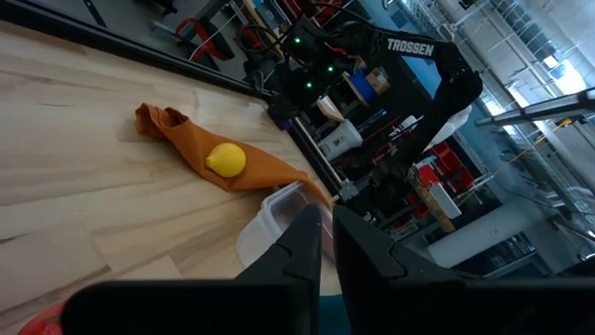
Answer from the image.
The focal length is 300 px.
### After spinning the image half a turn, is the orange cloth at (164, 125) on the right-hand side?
yes

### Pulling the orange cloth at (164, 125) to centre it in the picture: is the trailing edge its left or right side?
left

